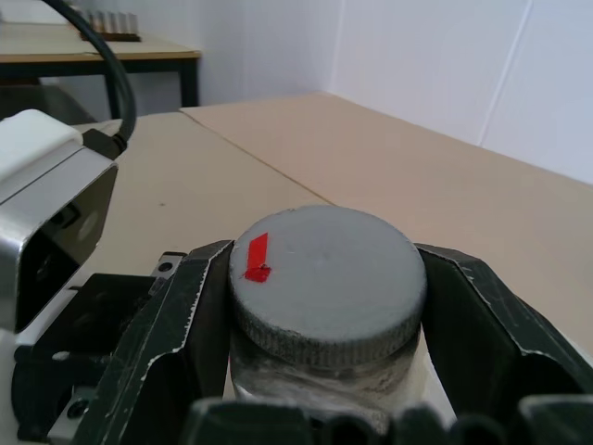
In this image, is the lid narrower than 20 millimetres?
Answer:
no
